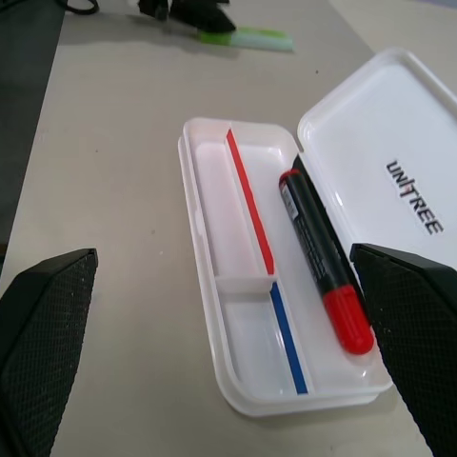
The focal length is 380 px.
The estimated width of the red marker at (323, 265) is 1.8 cm.
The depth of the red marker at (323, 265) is 22.9 cm.
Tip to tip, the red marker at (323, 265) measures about 12.7 cm.
